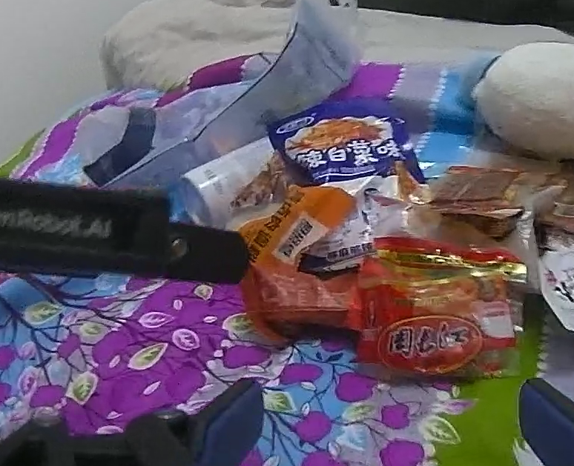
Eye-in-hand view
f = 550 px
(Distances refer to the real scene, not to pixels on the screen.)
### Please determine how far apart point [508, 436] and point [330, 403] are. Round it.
0.09 meters

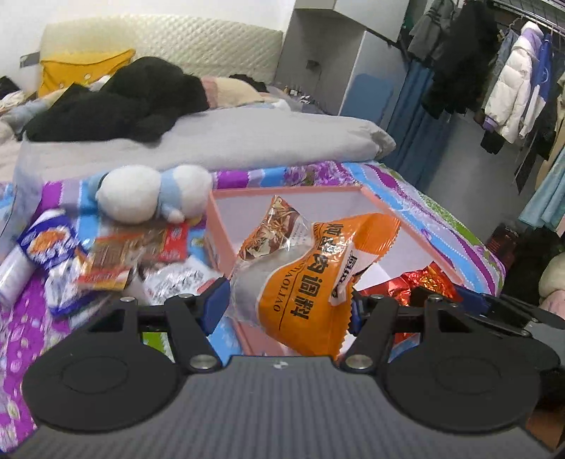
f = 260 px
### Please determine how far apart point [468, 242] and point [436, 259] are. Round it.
0.48 meters

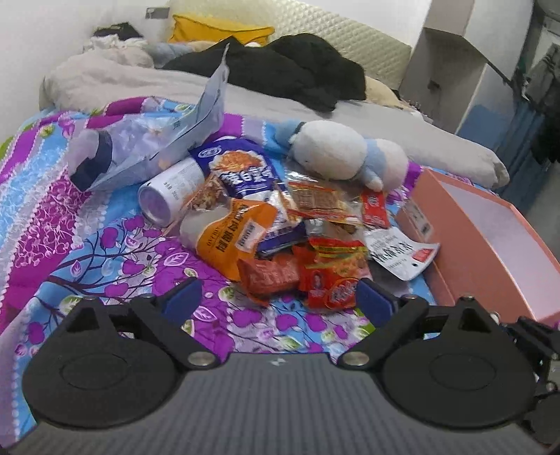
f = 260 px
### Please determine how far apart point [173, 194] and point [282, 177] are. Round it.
0.21 meters

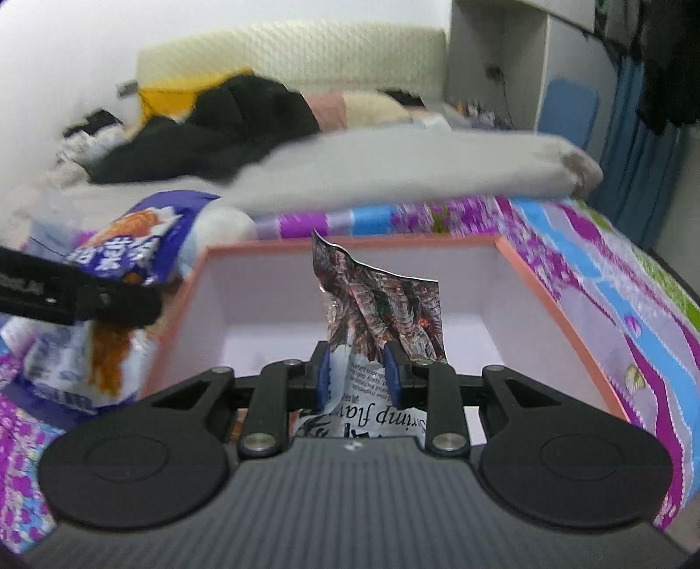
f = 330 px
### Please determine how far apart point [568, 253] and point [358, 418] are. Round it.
0.60 meters

